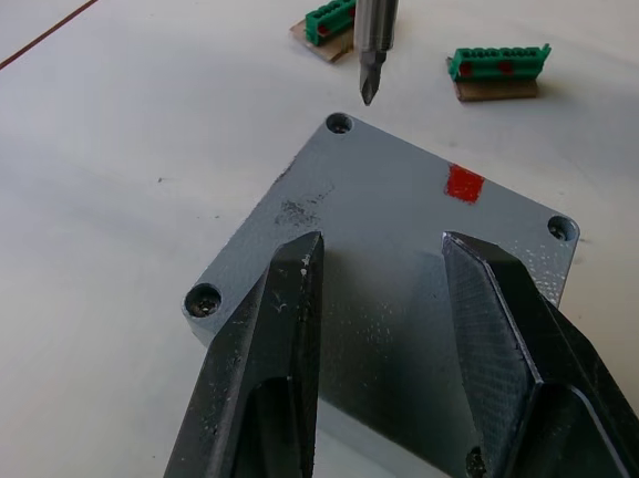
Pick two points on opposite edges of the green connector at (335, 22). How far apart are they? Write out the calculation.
Actual span ≈ 1.5 cm
Edge pixels: (326, 5), (340, 32)
Span in pixels = √((340 - 326)² + (32 - 5)²) = 30 px
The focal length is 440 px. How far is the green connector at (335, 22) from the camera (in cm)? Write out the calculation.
Distance = focal length × actual span / span in pixels = 440 × 1.5 / 30 = 22.0 cm
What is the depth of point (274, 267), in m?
0.08
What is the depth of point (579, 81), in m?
0.23
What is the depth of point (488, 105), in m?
0.21
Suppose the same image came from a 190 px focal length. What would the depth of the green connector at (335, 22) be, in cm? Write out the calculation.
Distance = focal length × actual span / span in pixels = 190 × 1.5 / 30 = 9.5 cm
